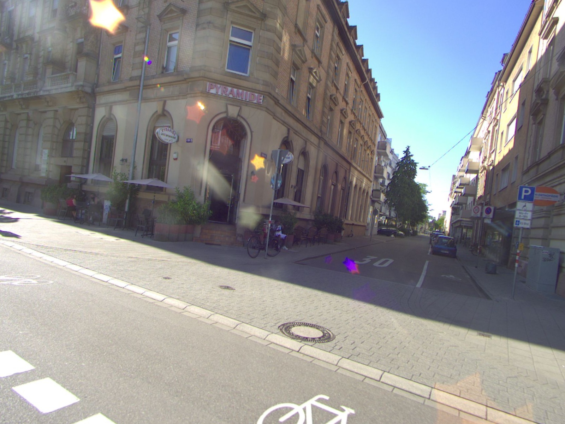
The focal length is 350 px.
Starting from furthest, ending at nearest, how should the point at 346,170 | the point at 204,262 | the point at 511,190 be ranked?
the point at 346,170
the point at 511,190
the point at 204,262

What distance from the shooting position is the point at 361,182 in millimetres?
34106

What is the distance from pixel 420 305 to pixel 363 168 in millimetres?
28228

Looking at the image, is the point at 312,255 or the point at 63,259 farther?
the point at 312,255

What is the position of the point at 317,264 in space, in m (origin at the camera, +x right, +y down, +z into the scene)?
(1.31, 1.88, 12.98)

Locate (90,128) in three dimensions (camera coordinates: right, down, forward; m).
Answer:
(-9.89, -4.15, 18.31)

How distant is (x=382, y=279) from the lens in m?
11.1

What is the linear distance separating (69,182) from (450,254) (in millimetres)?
25081

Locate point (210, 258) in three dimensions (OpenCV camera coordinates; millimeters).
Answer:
(-2199, 1353, 10646)

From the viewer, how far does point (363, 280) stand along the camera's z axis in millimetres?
10295

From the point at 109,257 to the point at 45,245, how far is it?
1.86 metres

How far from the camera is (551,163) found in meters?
14.3

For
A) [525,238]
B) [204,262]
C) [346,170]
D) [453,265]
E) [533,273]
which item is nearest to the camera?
[204,262]

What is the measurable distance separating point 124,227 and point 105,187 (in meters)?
3.37

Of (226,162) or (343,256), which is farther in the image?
(343,256)

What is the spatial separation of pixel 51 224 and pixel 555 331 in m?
16.2

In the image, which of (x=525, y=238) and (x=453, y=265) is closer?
(x=525, y=238)

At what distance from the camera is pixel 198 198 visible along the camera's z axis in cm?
1398

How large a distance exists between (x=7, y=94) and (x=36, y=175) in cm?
592

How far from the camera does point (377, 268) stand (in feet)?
44.7

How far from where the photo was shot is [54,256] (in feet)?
25.7

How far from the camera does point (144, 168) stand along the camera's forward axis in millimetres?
15792

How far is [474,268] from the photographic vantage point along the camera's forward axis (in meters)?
18.2
